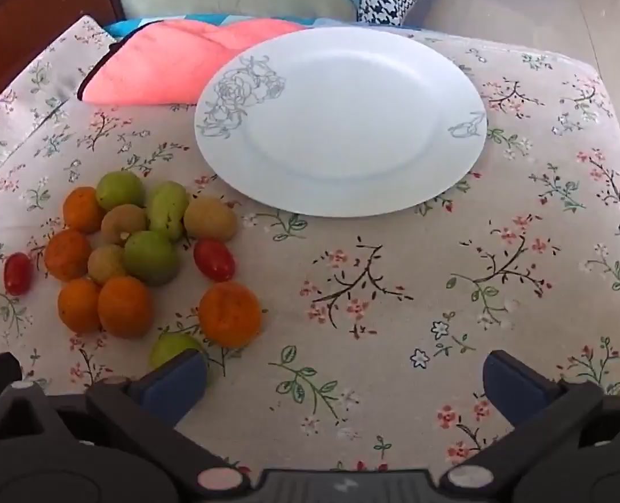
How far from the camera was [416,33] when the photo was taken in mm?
375

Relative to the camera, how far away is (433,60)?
310mm

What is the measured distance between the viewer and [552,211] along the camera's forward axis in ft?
0.800

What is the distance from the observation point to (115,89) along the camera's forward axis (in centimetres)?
32.5

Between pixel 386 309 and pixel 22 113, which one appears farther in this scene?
pixel 22 113

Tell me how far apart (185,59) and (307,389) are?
0.287 m

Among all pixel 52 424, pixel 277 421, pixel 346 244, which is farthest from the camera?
pixel 346 244

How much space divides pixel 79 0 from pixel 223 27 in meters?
0.225

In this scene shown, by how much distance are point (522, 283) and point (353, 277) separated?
0.314ft

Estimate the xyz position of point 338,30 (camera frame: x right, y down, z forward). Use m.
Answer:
(0.021, -0.192, 0.334)

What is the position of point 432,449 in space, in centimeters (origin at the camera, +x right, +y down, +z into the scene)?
(5.5, 9.2, 17.7)

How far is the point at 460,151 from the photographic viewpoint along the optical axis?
0.846ft

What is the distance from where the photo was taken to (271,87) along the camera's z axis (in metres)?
0.313

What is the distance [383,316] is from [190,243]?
4.73 inches

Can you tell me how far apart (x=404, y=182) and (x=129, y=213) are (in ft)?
0.543

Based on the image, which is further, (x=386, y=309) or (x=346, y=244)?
(x=346, y=244)

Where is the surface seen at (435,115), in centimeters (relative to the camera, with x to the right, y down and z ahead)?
(8.9, -9.9, 28.6)

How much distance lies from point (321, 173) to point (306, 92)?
84 mm

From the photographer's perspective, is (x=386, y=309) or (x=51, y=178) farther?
(x=51, y=178)

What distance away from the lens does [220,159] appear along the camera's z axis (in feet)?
0.862

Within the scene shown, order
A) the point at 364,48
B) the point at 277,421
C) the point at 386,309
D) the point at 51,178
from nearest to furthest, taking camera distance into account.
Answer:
the point at 277,421
the point at 386,309
the point at 51,178
the point at 364,48

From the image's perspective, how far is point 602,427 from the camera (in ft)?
0.221

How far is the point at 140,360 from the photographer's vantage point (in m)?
0.209
